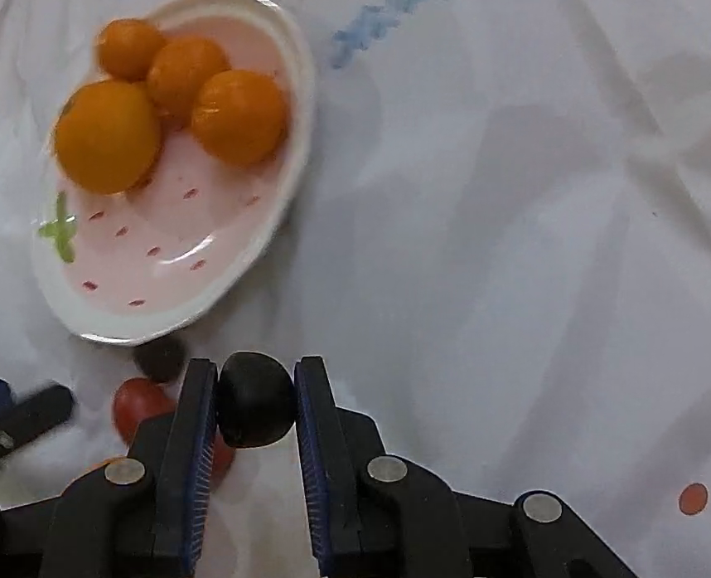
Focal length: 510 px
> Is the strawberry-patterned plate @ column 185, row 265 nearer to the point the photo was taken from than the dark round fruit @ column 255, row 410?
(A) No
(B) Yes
A
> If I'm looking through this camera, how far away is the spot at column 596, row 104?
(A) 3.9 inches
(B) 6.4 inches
B
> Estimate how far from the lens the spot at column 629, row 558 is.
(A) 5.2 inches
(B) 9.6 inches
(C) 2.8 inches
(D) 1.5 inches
A
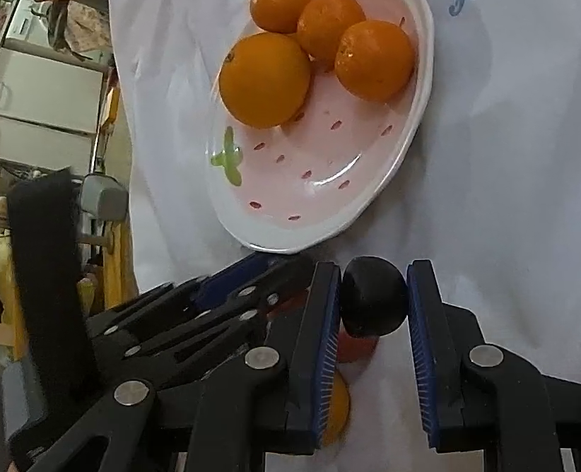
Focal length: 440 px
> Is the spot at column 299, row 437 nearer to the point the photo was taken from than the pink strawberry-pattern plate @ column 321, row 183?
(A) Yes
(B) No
A
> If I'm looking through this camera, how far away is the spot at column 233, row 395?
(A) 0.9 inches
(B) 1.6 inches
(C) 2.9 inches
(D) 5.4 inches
C
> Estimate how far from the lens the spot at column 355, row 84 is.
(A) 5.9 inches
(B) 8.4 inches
B
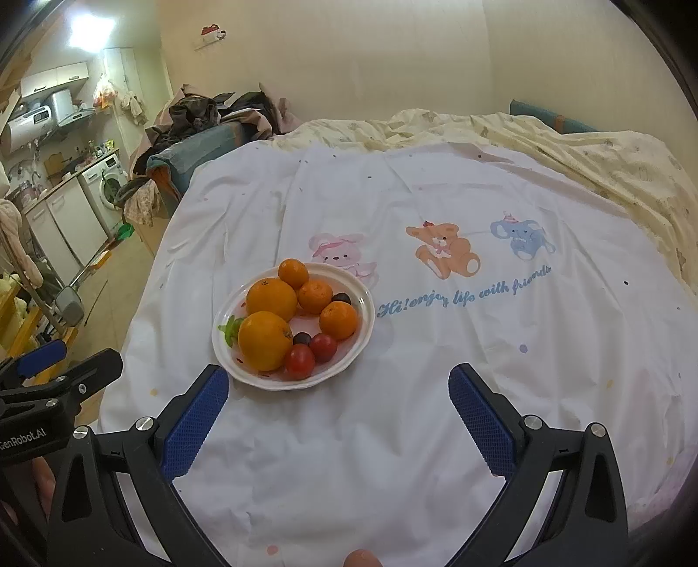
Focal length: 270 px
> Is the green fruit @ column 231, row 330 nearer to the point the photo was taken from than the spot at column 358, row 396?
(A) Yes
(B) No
B
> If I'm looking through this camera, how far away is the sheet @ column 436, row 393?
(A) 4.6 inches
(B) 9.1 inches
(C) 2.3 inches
B
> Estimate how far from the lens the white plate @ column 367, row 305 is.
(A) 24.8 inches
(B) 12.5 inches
B
